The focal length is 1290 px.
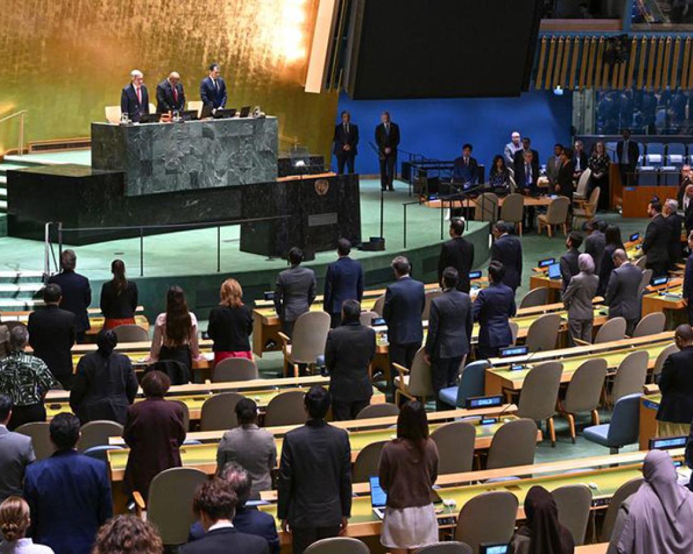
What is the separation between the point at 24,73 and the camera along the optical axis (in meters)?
20.5

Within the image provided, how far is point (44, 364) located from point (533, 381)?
13.1 feet

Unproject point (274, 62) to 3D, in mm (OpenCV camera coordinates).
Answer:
(-1317, -3951, 23766)

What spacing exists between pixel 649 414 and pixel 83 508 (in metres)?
4.74

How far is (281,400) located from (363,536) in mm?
1998

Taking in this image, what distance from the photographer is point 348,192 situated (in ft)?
58.9

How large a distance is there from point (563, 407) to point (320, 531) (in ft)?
14.0

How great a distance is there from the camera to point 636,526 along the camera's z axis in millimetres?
6461

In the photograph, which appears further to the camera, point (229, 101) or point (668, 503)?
point (229, 101)

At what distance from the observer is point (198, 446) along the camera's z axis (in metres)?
8.80

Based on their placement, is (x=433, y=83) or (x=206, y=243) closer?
(x=206, y=243)

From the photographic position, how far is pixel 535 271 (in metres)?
16.6

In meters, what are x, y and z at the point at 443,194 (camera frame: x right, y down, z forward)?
(1.71, -1.46, 22.81)

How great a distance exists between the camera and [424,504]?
729 centimetres

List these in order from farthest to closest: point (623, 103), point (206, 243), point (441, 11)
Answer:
point (623, 103) > point (441, 11) > point (206, 243)

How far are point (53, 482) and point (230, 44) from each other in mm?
16975

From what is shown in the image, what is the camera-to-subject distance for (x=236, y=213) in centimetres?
1897

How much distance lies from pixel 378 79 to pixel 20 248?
7468mm

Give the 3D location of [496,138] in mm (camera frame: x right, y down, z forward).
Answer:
(3242, -2984, 27844)

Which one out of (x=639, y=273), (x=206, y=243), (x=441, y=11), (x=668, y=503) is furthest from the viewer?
(x=441, y=11)

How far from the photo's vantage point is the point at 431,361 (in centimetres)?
1120

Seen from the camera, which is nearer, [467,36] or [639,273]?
[639,273]

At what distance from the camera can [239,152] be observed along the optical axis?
18438 millimetres
